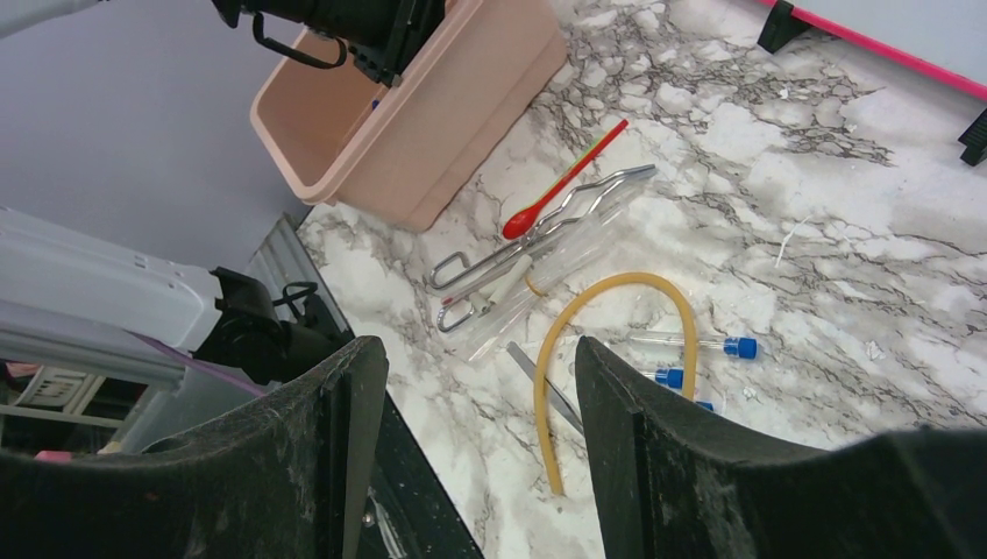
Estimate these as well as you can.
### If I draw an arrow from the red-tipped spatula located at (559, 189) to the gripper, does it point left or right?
left

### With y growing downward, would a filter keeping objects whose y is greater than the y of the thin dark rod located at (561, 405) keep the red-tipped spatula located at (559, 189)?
no

